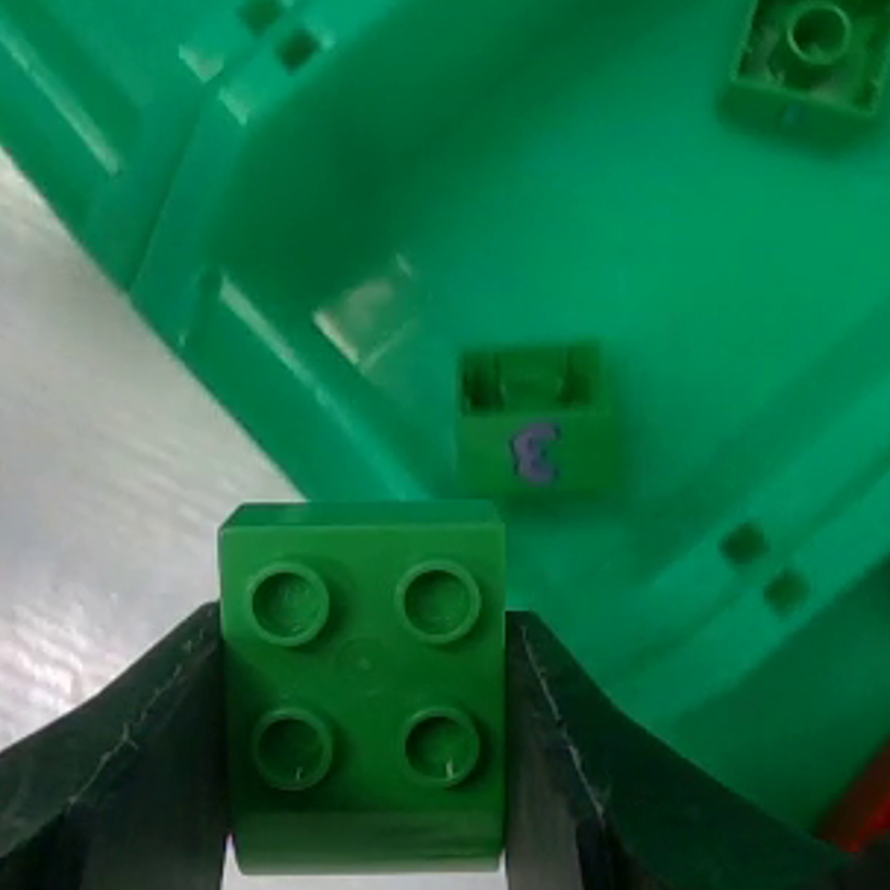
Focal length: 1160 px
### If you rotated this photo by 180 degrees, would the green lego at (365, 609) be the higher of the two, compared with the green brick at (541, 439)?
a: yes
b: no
a: yes

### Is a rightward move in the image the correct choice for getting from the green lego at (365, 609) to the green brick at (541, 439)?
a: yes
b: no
a: yes

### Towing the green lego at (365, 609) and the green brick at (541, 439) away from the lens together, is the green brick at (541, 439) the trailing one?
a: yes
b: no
b: no

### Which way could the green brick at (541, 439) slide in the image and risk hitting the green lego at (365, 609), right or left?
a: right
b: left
b: left

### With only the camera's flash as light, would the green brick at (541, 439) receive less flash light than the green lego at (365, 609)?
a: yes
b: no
a: yes

